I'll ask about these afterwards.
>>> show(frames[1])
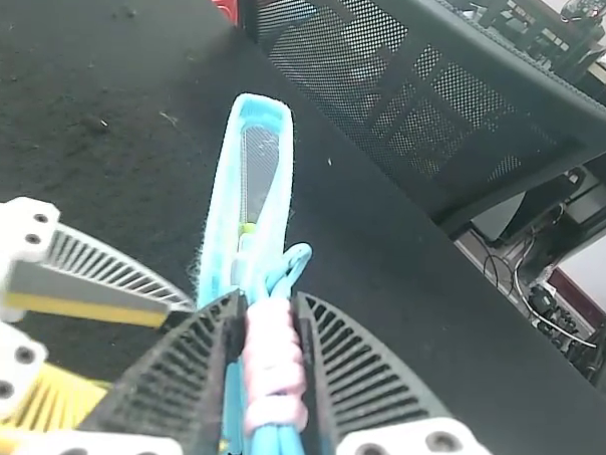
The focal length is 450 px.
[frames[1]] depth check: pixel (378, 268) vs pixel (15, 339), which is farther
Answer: pixel (378, 268)
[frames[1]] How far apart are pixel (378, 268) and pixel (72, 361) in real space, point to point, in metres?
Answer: approx. 0.276 meters
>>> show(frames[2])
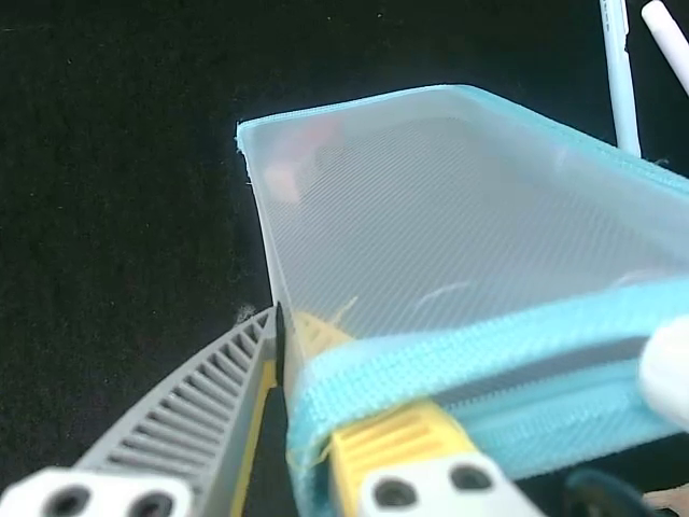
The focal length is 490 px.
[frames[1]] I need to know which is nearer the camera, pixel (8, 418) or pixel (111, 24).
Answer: pixel (8, 418)
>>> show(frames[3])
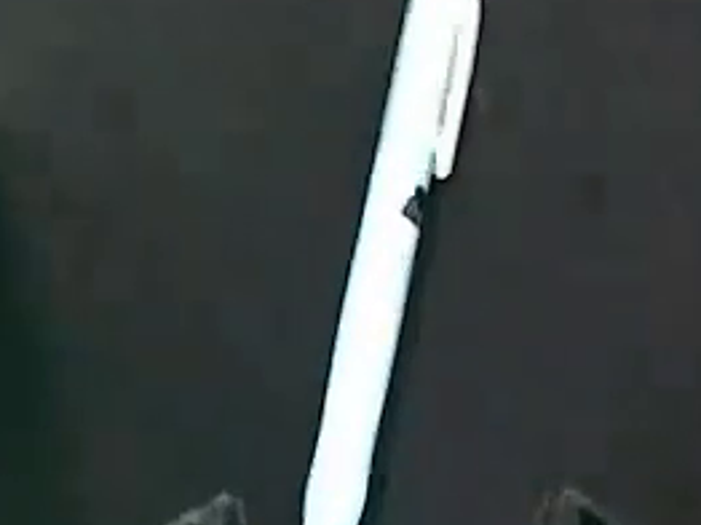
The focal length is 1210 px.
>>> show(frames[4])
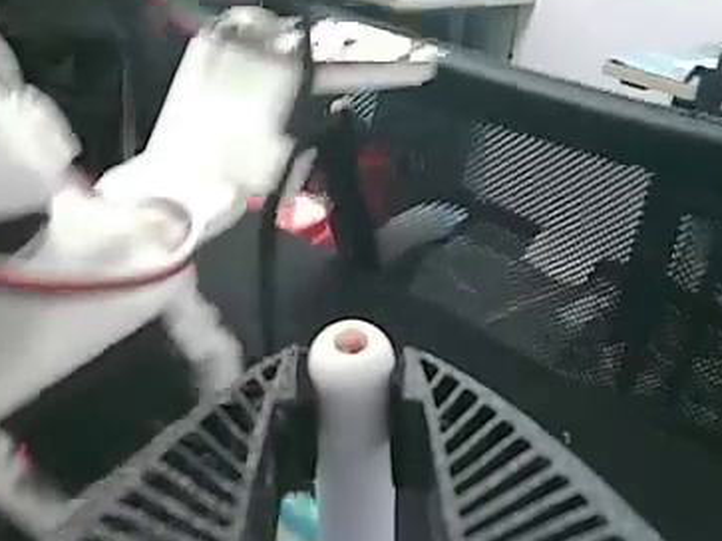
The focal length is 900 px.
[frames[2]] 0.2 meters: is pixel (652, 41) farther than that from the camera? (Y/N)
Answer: Y
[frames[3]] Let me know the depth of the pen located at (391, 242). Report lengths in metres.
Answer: approx. 0.248 meters
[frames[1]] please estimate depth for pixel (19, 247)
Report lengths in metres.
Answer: approx. 0.144 meters
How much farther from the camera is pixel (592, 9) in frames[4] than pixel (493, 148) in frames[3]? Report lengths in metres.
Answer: 2.193 meters
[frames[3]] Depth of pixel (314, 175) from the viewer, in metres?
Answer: approx. 0.258 meters
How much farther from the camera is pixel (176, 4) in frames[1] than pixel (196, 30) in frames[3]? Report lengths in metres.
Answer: 0.311 meters
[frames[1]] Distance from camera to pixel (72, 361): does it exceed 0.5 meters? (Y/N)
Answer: N
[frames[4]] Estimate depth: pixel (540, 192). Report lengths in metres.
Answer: approx. 0.514 meters
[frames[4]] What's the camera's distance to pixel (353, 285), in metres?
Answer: approx. 0.627 meters
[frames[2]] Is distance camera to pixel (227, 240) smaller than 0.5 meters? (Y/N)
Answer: Y
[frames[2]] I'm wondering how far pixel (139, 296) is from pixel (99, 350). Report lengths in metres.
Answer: approx. 0.035 meters
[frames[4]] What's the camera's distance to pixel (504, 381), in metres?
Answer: approx. 0.541 meters
